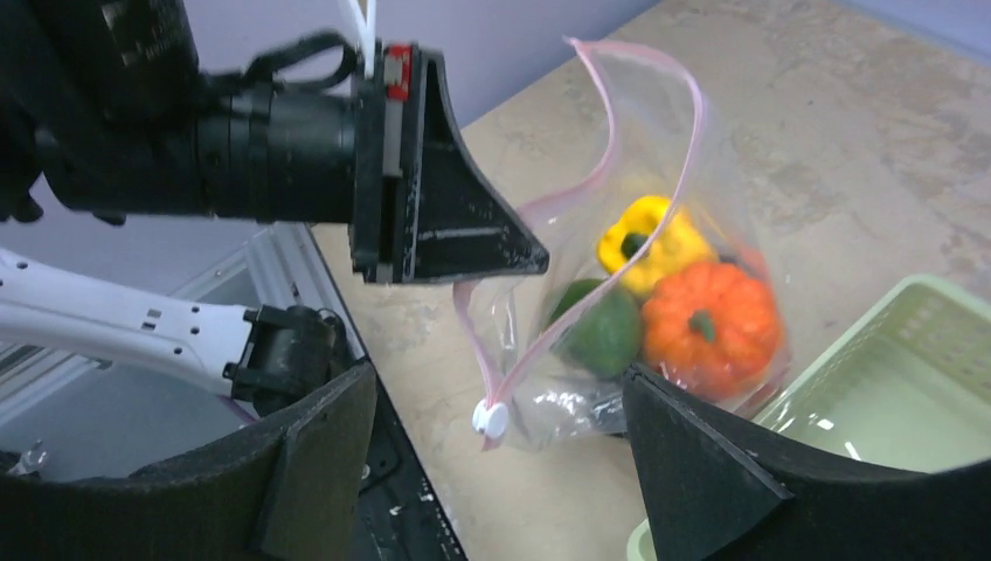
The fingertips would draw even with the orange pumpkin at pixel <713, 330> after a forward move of 3.9 inches.
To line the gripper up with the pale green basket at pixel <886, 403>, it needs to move 11.9 inches to the right.
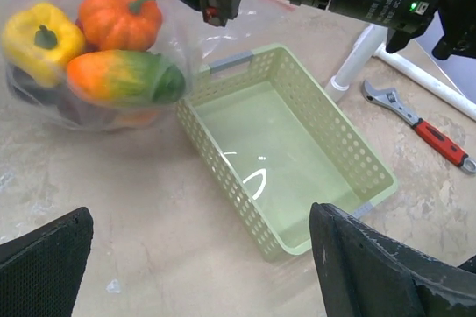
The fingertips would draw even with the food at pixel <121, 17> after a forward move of 10.2 inches.
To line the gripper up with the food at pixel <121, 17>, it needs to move 3.7 inches to the left.
